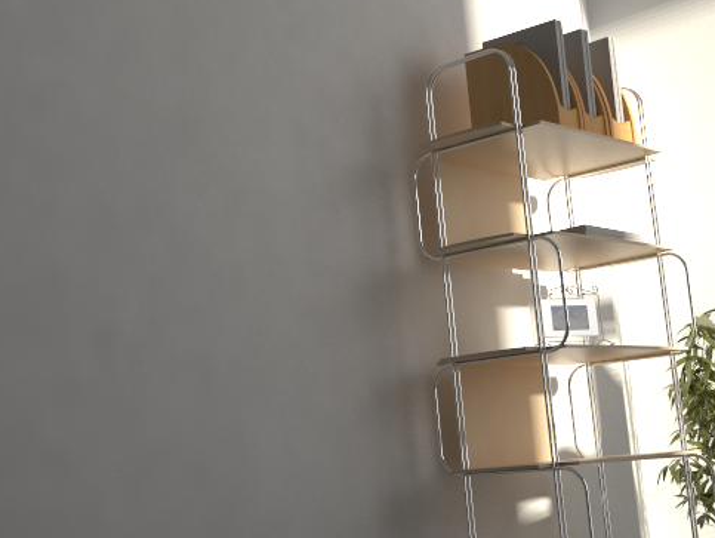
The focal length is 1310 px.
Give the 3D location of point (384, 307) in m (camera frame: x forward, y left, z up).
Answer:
(3.06, -0.06, -0.09)

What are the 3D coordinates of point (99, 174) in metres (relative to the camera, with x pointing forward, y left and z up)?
(2.48, 0.49, 0.18)

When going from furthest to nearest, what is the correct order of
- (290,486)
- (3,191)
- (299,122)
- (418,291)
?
(418,291) → (299,122) → (290,486) → (3,191)

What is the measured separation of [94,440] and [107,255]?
349 mm

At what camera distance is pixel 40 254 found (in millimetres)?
2345

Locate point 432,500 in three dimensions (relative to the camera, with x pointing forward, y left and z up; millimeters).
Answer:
(3085, -175, -538)

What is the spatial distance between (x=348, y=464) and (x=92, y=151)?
91 cm

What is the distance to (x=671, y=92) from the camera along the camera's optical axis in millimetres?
4689

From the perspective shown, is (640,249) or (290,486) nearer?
(290,486)

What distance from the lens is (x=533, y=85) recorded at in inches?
123

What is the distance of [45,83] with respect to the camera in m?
2.41

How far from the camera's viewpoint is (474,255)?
3099 millimetres

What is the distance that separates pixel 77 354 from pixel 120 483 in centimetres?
25

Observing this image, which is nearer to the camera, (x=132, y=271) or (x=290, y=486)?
(x=132, y=271)

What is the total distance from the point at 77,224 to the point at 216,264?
35 cm

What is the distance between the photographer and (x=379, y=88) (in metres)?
3.19

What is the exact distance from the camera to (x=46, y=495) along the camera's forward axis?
2274 mm

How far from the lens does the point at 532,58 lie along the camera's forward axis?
3126 mm

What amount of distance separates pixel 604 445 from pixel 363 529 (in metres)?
1.06

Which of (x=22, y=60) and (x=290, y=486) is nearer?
(x=22, y=60)

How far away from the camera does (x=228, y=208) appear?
273 cm

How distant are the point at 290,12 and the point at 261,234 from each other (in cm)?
55

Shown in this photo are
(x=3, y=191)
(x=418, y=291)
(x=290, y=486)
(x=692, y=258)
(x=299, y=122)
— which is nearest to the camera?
(x=3, y=191)
